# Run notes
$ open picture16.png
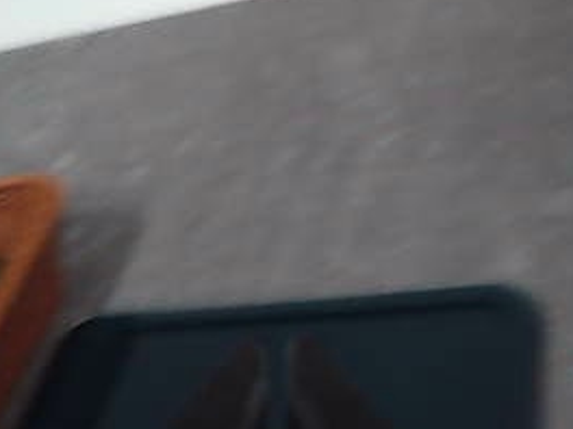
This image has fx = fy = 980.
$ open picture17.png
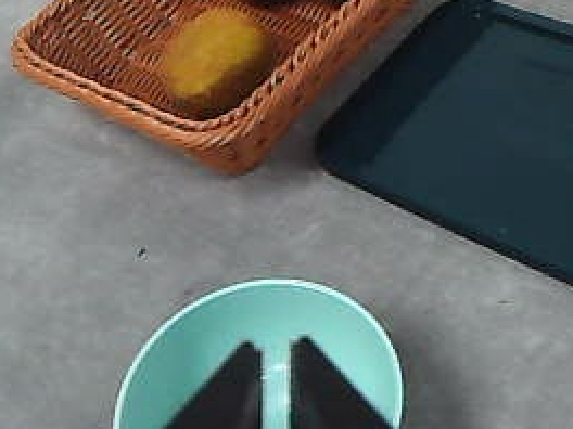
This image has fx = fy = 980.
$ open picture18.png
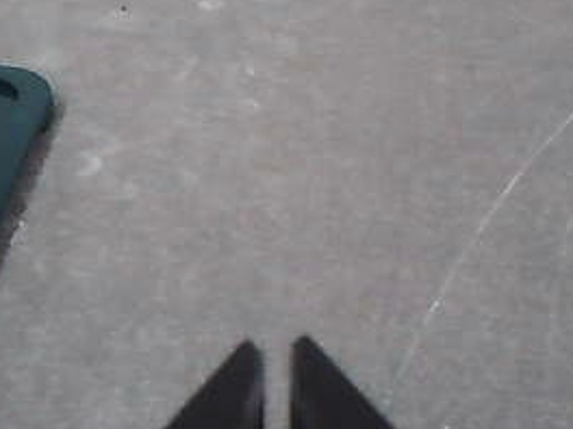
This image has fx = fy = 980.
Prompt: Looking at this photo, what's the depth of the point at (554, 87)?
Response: Around 16.2 inches.

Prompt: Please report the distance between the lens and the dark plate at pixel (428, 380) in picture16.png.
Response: Its depth is about 17.6 inches.

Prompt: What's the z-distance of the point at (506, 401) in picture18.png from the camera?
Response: The point at (506, 401) in picture18.png sits about 10.8 inches away.

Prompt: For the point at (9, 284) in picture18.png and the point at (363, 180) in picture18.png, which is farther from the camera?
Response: The point at (363, 180) in picture18.png.

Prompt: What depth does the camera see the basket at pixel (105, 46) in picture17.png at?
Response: Approximately 24.9 inches.

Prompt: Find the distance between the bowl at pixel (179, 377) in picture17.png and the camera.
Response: 17.0 inches from the camera.

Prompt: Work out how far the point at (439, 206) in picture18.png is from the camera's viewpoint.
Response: 13.4 inches, roughly.

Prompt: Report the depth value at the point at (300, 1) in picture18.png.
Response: Close to 18.2 inches.

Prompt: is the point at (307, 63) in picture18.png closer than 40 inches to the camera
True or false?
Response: True

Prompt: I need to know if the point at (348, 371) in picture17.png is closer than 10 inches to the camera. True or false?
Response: False

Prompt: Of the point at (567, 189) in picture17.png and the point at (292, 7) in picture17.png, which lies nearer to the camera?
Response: The point at (567, 189) in picture17.png is in front.

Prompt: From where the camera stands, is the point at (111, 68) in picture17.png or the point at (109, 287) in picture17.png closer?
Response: I'd say the point at (109, 287) in picture17.png.

